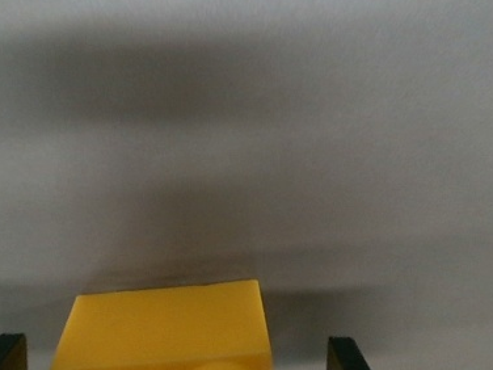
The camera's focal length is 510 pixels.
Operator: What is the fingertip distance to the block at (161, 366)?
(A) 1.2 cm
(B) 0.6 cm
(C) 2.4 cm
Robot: C
